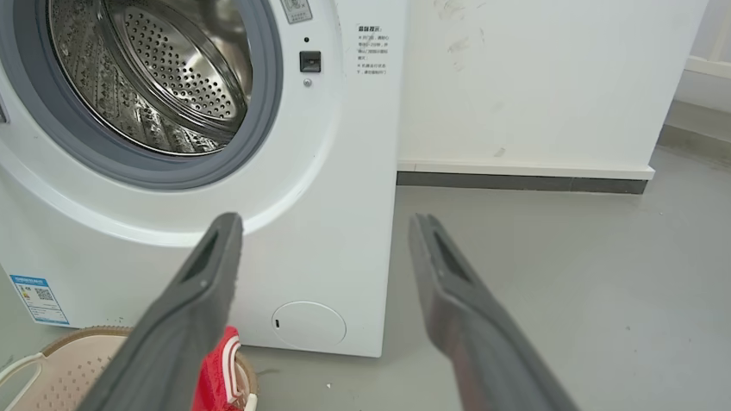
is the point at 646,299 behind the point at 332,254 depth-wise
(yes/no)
yes

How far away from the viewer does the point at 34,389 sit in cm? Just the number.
49.3

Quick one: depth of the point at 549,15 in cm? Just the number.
96.4

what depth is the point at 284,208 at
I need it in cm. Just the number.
53.4

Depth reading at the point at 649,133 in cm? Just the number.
110.3

